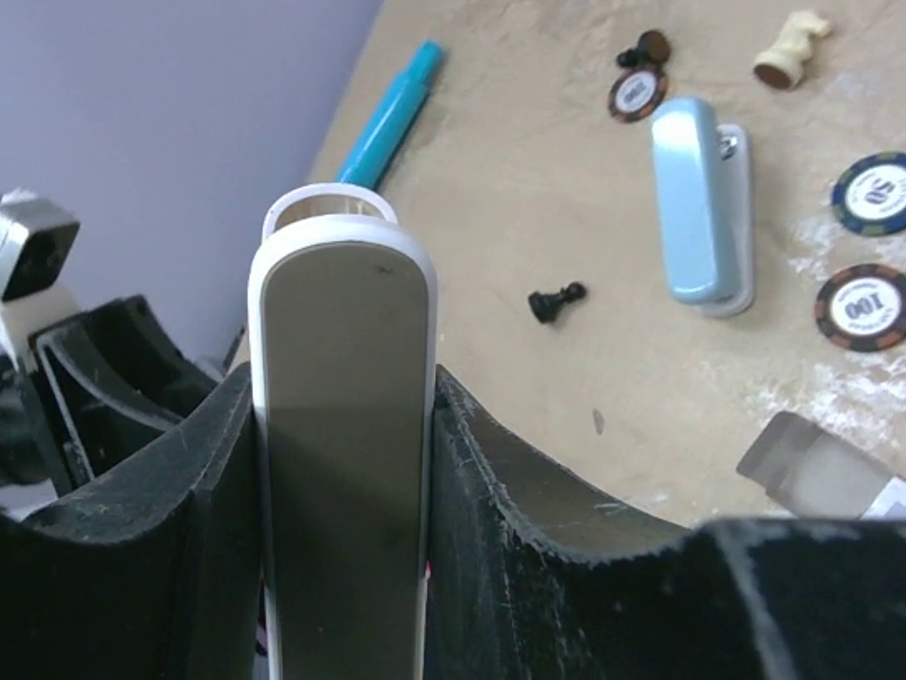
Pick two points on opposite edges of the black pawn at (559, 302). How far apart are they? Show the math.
Real size ~ 3.3 cm
Edges: (530, 310), (584, 297)
Apparent size = sqrt((584 - 530)**2 + (310 - 297)**2) = 56 px
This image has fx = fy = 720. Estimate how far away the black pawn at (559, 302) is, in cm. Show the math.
Distance = focal length * real size / apparent size = 720 * 3.3 / 56 = 42.4 cm
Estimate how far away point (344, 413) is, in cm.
11.3
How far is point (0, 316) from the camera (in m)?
0.334
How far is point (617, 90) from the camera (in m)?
0.461
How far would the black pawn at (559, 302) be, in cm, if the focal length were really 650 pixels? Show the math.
Distance = focal length * real size / apparent size = 650 * 3.3 / 56 = 38.3 cm
